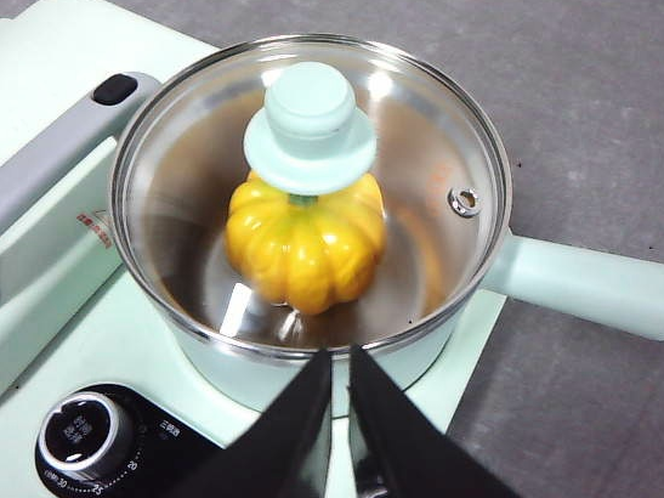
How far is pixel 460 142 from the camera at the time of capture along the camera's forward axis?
236 millimetres

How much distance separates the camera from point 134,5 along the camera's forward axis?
1.652 feet

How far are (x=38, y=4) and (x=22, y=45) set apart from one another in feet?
0.141

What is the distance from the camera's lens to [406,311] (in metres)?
0.263

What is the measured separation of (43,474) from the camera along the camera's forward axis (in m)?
0.241

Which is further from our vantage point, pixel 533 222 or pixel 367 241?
pixel 533 222

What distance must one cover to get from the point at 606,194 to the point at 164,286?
0.321 m

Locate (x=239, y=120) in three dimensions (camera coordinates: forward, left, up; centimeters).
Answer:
(26.6, 4.5, 6.3)

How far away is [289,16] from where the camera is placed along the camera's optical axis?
1.628 feet

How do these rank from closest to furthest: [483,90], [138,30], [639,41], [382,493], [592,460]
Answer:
[382,493], [592,460], [138,30], [483,90], [639,41]

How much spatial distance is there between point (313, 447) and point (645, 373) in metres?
0.303

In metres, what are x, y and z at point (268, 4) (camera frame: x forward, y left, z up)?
(0.505, 0.059, 0.227)

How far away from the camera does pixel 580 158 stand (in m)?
0.409

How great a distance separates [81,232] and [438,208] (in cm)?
17.2

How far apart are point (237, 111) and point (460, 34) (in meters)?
0.298

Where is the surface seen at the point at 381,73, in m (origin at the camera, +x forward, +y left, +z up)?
(0.250, -0.023, 0.081)

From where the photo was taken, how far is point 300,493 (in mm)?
82

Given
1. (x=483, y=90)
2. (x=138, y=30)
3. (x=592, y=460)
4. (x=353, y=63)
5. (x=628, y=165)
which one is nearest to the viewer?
(x=353, y=63)

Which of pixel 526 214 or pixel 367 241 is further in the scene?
pixel 526 214

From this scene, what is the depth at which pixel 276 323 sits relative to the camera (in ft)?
0.880

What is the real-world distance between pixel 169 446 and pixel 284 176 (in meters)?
0.139

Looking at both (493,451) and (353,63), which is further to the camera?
(493,451)

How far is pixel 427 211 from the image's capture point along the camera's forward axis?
25.6 centimetres
